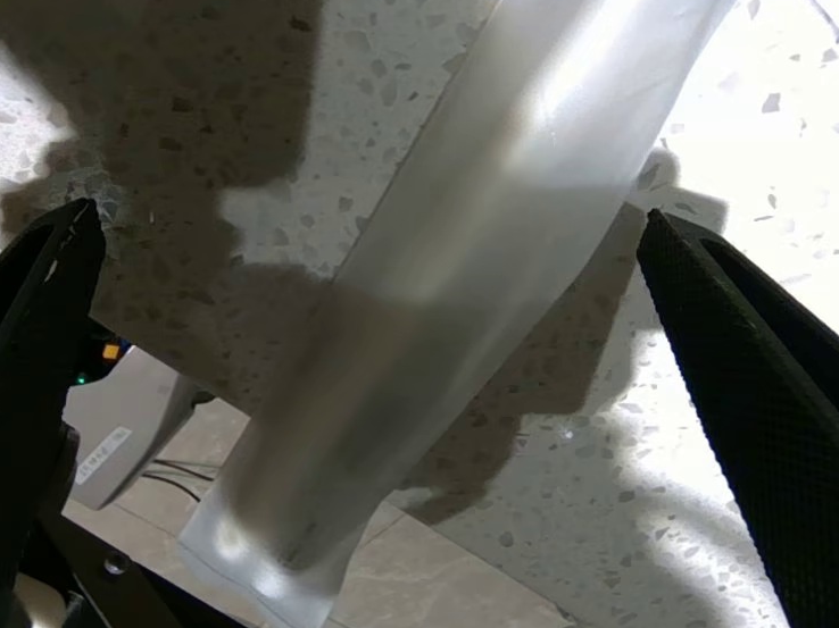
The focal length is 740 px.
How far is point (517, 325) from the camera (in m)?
0.134
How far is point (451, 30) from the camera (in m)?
0.121
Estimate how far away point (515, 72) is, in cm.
11.6
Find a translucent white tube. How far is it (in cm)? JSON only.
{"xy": [538, 143], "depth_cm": 11.7}
